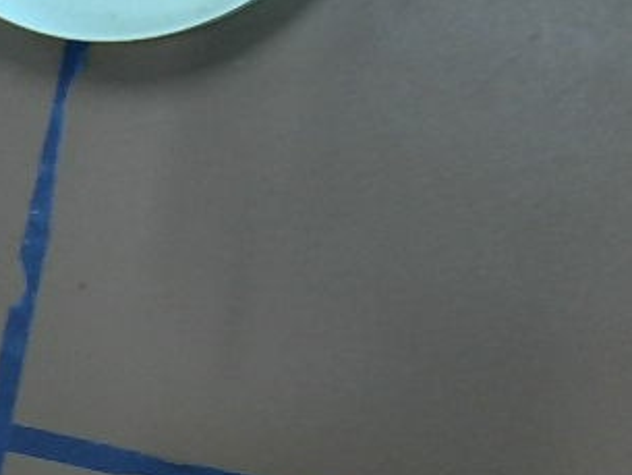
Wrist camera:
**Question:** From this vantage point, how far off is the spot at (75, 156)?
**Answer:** 34.0cm

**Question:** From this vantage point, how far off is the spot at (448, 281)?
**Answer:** 31.5cm

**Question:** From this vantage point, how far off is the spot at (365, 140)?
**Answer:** 32.7cm

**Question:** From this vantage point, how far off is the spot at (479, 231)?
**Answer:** 31.7cm

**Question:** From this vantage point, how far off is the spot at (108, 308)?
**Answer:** 32.9cm

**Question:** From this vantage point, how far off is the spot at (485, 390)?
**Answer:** 30.7cm

